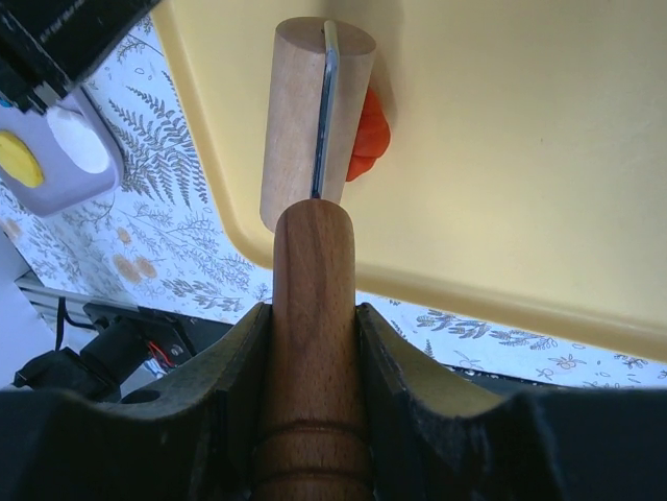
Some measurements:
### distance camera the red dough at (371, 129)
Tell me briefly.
The red dough at (371, 129) lies at roughly 21.6 cm from the camera.

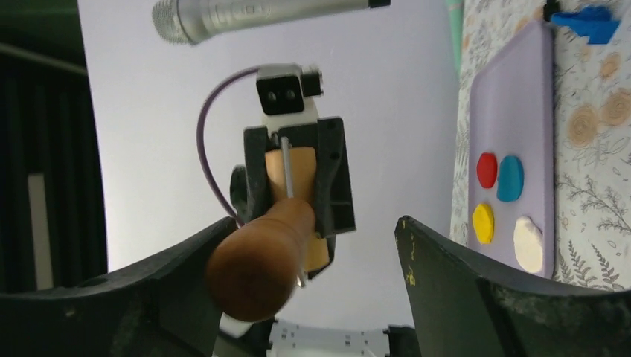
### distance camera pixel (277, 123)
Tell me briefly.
Pixel (277, 123) lies at roughly 31.4 cm from the camera.

